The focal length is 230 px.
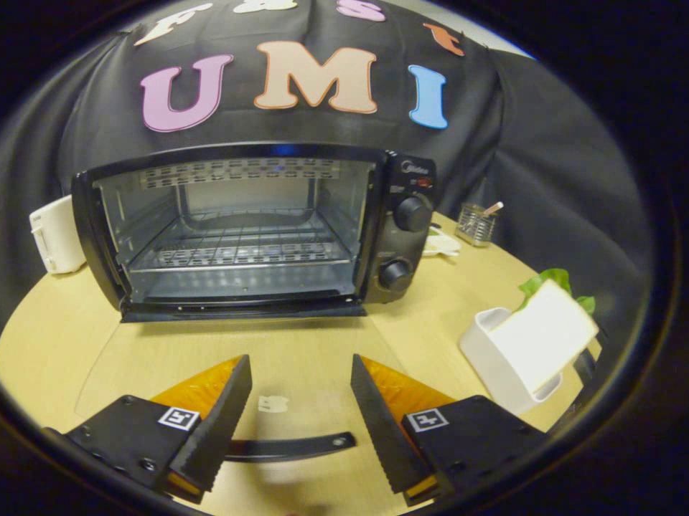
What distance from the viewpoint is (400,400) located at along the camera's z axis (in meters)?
0.087

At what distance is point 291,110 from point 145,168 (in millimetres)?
563

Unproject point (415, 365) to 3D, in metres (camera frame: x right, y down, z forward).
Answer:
(0.074, 0.118, 0.201)

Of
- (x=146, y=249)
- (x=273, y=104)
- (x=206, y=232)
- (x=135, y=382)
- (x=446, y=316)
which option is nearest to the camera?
(x=135, y=382)

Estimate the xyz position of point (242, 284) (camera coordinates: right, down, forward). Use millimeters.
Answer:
(-108, 32, 235)

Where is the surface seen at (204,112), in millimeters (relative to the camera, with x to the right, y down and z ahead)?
(-365, -484, 446)

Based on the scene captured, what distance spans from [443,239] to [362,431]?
49.4 centimetres

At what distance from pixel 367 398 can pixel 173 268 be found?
23.9 cm

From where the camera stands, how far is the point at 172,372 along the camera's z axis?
0.478 ft

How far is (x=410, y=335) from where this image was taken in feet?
0.788

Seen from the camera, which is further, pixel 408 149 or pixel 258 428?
pixel 408 149

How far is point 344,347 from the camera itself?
8.45 inches

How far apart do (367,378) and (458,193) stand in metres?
0.945

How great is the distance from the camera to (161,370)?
0.466 ft

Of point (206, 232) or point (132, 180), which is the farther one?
point (206, 232)

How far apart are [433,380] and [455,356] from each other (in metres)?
0.048

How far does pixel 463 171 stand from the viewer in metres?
0.797

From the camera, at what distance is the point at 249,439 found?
0.108 meters

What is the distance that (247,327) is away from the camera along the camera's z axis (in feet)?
0.728

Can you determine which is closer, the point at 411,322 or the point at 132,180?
the point at 132,180

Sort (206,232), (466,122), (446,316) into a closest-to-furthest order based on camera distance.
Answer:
(446,316) < (206,232) < (466,122)

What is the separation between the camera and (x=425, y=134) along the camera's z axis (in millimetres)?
671

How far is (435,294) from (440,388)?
6.91 inches
